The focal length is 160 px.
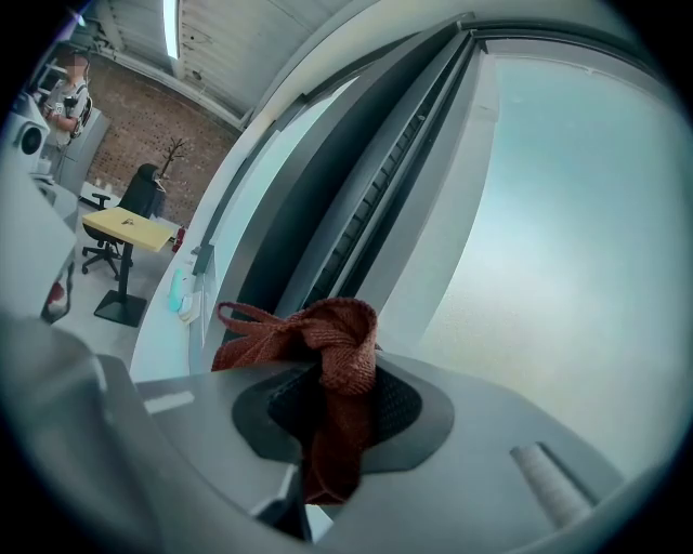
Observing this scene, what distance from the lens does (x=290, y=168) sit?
133 mm

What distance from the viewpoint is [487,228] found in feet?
0.393

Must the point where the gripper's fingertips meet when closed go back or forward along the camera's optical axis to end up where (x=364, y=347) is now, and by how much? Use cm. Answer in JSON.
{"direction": "back", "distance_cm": 3.5}

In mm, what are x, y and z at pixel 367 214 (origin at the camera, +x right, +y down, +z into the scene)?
(17, -41, 117)

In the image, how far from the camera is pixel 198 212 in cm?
184.6

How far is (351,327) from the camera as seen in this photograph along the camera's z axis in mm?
82

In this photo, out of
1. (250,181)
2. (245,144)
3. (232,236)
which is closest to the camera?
(232,236)

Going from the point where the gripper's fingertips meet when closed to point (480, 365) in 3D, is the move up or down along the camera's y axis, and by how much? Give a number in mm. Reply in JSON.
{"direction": "down", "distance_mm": 21}

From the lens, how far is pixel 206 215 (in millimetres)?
1921

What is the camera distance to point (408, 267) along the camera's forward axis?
15.9 cm

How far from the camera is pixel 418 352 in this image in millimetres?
129

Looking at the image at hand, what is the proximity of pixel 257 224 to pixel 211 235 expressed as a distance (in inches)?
69.63

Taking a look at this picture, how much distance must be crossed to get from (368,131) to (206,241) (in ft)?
6.330

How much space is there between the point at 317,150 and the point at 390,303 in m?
0.152

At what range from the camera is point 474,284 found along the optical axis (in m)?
0.117

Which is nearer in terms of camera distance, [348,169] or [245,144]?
[348,169]

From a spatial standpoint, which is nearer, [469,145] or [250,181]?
[469,145]

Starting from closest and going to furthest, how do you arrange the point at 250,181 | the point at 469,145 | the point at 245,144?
1. the point at 469,145
2. the point at 250,181
3. the point at 245,144

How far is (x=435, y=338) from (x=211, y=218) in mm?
2882

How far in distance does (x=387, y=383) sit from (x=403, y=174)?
14.7 centimetres

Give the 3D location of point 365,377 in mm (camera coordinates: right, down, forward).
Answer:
(10, 51, 70)

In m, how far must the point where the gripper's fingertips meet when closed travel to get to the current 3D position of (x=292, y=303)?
0.043

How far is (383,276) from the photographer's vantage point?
14.2 centimetres

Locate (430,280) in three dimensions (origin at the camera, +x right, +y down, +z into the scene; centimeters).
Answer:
(8.0, 0.9, 14.2)

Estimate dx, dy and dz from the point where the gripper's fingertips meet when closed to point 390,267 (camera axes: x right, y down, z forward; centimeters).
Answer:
(4.8, -5.6, 3.6)

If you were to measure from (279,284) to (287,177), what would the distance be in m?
0.092
